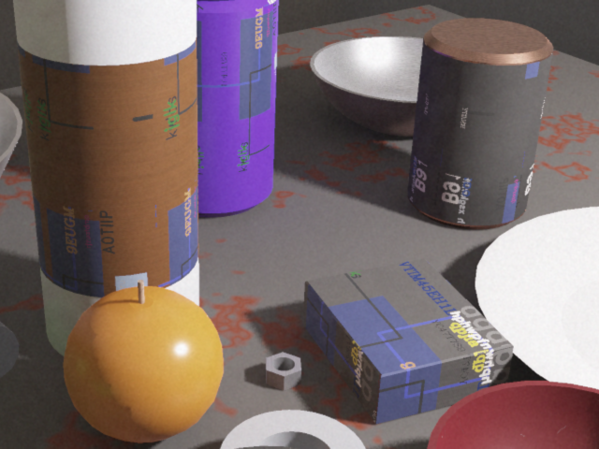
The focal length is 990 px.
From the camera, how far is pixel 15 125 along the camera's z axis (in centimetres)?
60.1

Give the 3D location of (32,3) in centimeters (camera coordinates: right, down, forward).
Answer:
(-10.5, -8.7, 38.7)

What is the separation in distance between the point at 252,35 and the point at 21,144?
21.8 centimetres

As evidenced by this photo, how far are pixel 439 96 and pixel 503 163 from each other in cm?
5.4

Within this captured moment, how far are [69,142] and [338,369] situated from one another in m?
0.16

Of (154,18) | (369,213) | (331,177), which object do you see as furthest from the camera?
(331,177)

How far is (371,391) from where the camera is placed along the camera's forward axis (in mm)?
435

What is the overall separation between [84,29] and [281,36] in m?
0.54

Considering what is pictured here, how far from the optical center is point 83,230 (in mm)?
428

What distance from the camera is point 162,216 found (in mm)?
435

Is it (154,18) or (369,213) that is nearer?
(154,18)

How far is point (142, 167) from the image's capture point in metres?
0.42

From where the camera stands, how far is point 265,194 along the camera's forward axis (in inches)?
23.89

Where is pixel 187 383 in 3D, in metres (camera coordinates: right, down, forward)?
(-0.044, 0.063, 0.393)

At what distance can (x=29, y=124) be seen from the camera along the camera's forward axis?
42.2 centimetres

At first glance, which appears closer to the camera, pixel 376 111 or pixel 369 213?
pixel 369 213

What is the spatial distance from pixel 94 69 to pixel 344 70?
1.303 feet

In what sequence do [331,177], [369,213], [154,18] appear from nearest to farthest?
[154,18], [369,213], [331,177]

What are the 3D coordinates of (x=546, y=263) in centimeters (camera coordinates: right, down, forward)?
(13.4, 2.1, 54.2)

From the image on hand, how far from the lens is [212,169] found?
57.6 cm

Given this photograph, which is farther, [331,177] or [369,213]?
[331,177]

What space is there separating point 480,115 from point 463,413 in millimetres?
218

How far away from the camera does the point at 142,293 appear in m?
0.40
